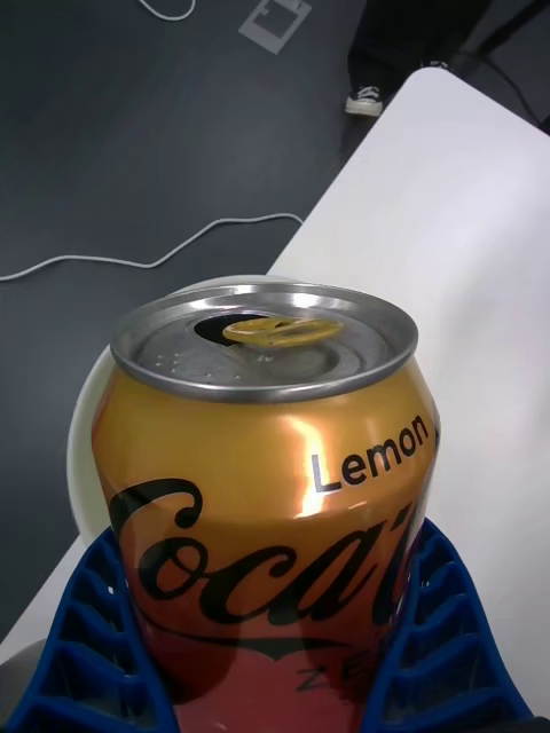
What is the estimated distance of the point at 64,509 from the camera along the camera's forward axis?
1.204 metres

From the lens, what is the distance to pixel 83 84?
4.580 ft

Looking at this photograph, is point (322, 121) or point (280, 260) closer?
point (280, 260)

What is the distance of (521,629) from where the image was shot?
1.598 ft

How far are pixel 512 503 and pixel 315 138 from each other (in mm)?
1320

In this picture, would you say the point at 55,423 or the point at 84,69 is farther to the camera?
the point at 84,69

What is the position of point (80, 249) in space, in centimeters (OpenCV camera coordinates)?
(-56.2, -35.1, 130.9)

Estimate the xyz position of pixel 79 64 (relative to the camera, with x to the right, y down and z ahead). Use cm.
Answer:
(-61.0, -95.9, 140.5)

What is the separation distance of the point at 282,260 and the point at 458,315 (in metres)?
0.226

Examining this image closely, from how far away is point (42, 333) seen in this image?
1261 millimetres

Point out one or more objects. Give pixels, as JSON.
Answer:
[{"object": "can", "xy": [266, 481]}]

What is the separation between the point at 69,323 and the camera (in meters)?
1.275

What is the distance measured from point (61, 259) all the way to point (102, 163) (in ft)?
1.078

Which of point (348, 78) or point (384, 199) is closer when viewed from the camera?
point (384, 199)

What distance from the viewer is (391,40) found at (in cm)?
134.1

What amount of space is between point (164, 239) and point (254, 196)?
31.4 cm

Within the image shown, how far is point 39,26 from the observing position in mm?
1406

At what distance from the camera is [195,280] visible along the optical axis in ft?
4.376
